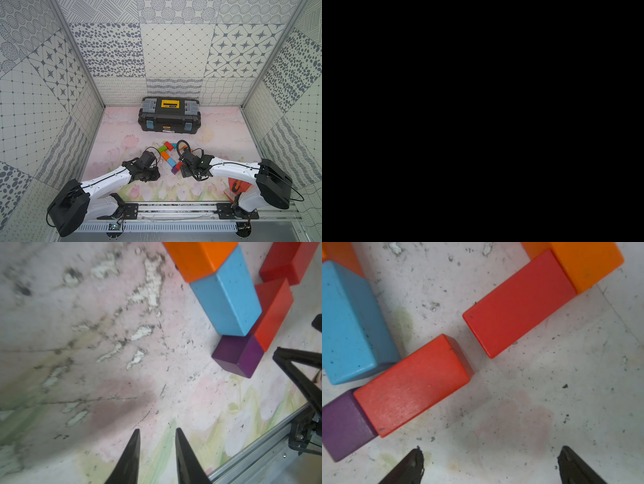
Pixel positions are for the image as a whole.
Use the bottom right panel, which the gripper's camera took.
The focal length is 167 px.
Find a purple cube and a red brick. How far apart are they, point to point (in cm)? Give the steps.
Purple cube: at (342, 424), depth ~ 9.5 cm
Red brick: at (414, 384), depth ~ 9.3 cm
Difference across the image ~ 4.7 cm
Depth difference = 9.5 - 9.3 = 0.2 cm
Distance = sqrt(difference across the image**2 + depth difference**2) = sqrt(4.7**2 + 0.2**2) = 4.7 cm
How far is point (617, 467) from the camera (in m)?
0.127
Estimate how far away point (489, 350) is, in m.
0.092
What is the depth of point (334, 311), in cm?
9.0
